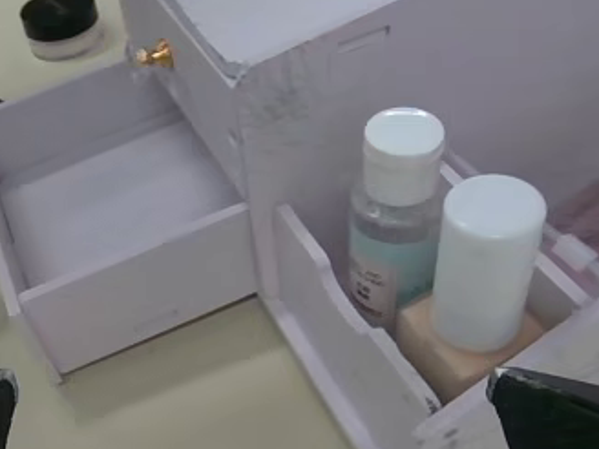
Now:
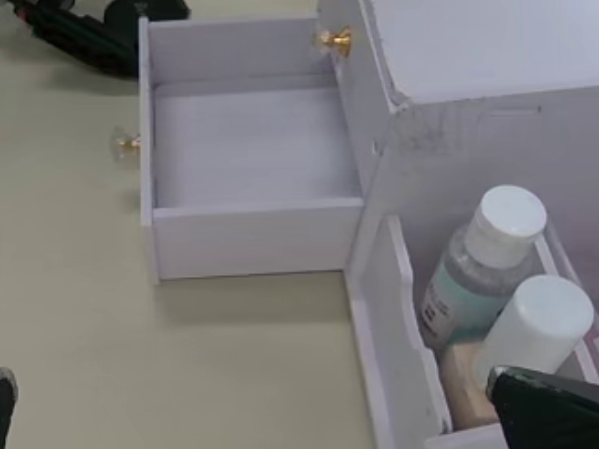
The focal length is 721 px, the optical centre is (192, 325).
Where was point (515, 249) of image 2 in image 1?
[423, 174]
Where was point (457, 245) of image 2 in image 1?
[360, 198]
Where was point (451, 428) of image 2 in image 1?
[439, 402]
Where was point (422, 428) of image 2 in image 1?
[407, 418]
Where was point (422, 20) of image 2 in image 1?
out of view
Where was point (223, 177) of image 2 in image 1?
[97, 247]
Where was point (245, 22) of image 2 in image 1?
[64, 85]
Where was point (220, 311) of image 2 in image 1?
[139, 385]
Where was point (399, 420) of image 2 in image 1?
[378, 425]
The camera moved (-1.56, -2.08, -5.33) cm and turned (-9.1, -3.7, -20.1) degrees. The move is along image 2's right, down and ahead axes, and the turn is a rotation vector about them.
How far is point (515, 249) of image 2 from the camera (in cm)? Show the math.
Same point in image 1: (423, 174)
Lens distortion: small
With the camera's turn undone = (423, 174) rotated by (9.1, 3.7, 20.1) degrees = (546, 151)
Shift in y = 151 - 249 = -98 px
Pixels from centre = 151 - 325 = -174 px
Depth = (focal length * move down - pixels from centre * move ahead) / shift = (721 * (-2.08) - (-174) * (-5.33)) / (-98) = (-1499.68 - 927.42) / (-98) = -2427.1 / (-98) = 24.8 cm
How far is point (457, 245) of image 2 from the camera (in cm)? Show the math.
Same point in image 1: (360, 198)
Lens distortion: small
With the camera's turn undone = (360, 198) rotated by (9.1, 3.7, 20.1) degrees = (472, 153)
Shift in y = 153 - 245 = -92 px
Pixels from centre = 153 - 325 = -172 px
Depth = (focal length * move down - pixels from centre * move ahead) / shift = (721 * (-2.08) - (-172) * (-5.33)) / (-92) = (-1499.68 - 916.76) / (-92) = -2416.44 / (-92) = 26.3 cm
